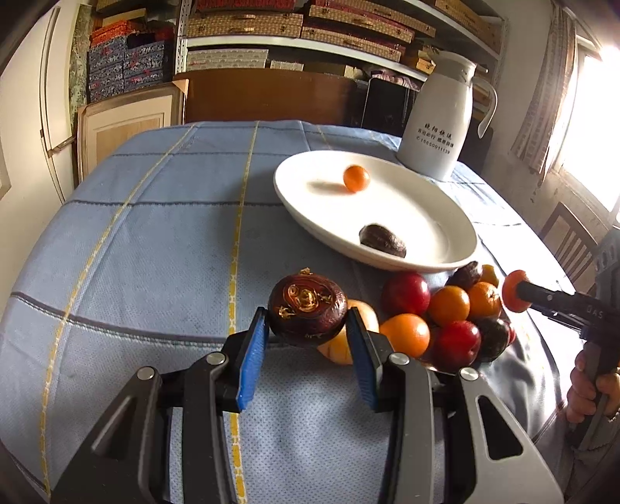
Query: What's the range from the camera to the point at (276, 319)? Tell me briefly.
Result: It's 11.1 centimeters away.
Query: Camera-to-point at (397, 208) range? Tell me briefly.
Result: It's about 30.5 centimeters away.
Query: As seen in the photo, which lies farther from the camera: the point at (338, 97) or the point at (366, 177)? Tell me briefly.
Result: That's the point at (338, 97).
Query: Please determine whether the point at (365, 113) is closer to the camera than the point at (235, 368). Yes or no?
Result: No
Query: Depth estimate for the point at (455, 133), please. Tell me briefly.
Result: About 37.4 centimeters from the camera.
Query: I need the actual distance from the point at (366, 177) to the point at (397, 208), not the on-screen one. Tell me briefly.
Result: Roughly 6.0 centimeters.
